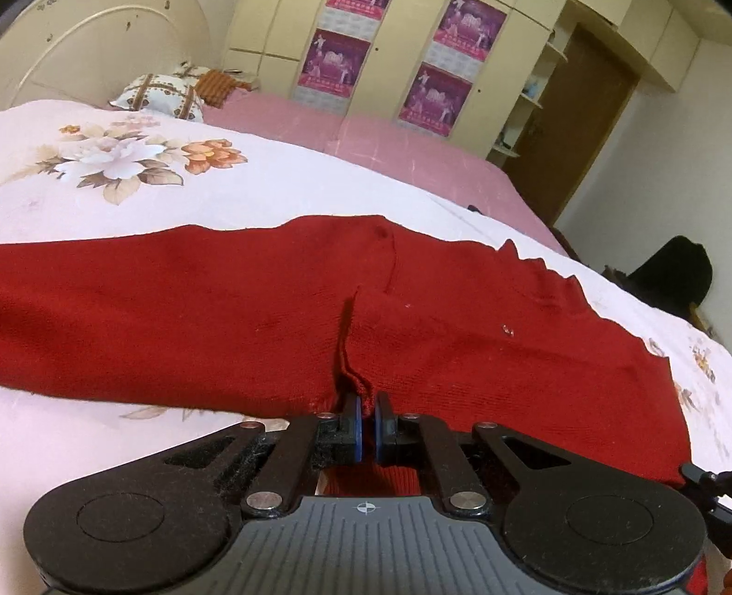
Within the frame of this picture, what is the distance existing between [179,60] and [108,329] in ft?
6.36

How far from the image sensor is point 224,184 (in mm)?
261

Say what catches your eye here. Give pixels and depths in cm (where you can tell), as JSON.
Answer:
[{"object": "dark chair", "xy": [669, 279]}, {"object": "floral bedsheet", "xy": [111, 159], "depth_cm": 23.6}, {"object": "red knit garment", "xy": [227, 312], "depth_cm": 16.4}, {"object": "pink cover", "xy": [390, 149], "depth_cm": 131.9}, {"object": "brown door", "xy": [576, 135], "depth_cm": 251.4}]

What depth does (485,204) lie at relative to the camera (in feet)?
4.03

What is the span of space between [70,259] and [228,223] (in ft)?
0.38

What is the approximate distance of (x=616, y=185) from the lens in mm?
2428

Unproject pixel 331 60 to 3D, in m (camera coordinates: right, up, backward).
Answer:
(-0.233, 1.614, -1.948)

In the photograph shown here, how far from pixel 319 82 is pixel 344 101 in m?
0.23

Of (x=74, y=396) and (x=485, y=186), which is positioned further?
(x=485, y=186)

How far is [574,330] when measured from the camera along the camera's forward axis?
283mm

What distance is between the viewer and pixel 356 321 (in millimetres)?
180

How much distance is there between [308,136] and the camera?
4.324 feet

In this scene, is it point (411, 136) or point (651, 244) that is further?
point (651, 244)

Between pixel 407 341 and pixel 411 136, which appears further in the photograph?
pixel 411 136

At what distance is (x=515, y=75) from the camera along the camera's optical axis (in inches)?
76.07

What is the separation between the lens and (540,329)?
26.1 cm

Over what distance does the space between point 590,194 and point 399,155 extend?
2.59 metres

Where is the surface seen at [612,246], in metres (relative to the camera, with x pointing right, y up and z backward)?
(2.110, 0.471, -2.416)
